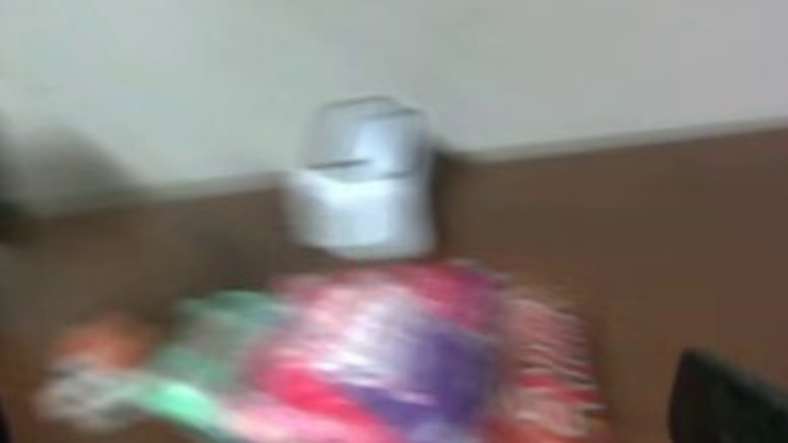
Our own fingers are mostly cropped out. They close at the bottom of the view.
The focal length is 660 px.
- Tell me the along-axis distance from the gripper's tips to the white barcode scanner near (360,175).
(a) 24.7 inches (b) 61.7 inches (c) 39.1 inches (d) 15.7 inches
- (d) 15.7 inches
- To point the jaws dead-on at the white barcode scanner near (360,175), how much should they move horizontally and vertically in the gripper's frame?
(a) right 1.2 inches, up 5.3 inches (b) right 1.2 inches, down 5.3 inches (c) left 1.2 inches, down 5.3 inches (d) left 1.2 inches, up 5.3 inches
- (b) right 1.2 inches, down 5.3 inches
